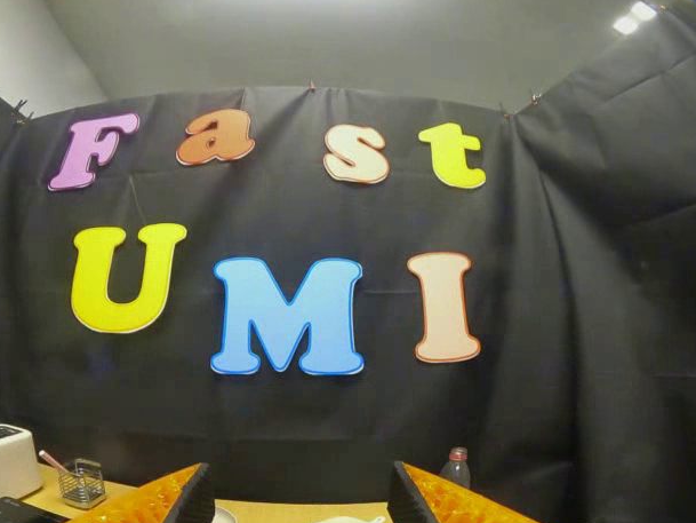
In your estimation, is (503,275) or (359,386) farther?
(503,275)

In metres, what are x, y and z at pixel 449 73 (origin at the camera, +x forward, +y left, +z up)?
(2.317, -0.779, 1.592)

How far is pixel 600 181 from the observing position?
78.5 centimetres

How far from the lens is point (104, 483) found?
559mm

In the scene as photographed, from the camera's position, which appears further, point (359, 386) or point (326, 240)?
point (326, 240)

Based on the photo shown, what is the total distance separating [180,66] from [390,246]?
226.5 cm

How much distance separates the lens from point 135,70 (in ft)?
6.32

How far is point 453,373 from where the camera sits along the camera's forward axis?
32.90 inches

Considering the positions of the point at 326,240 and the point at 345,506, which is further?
the point at 326,240

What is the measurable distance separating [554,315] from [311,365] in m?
0.66

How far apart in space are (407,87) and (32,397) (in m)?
2.98

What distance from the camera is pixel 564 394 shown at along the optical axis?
0.78 m

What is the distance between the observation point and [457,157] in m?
1.09

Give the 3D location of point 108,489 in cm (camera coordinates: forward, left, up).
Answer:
(53.8, 53.5, -56.5)

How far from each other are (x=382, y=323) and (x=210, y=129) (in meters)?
0.84

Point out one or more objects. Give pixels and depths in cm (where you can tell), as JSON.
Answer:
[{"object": "wire holder", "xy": [82, 482]}, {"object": "plastic bottle", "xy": [457, 465], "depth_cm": 52.0}]

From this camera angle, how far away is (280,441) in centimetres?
73.1

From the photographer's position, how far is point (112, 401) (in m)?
0.70
